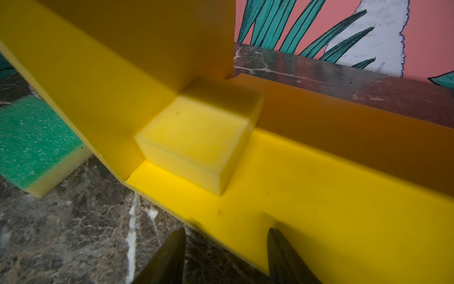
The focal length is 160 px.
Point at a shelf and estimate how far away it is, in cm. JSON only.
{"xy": [319, 197], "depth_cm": 11.9}
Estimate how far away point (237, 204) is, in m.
0.12
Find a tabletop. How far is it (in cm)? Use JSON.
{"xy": [73, 233], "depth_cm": 11.4}
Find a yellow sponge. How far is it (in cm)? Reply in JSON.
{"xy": [201, 142], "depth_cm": 11.2}
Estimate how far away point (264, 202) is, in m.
0.12
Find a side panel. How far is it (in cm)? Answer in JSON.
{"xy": [110, 73], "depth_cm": 9.0}
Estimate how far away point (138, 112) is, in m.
0.12
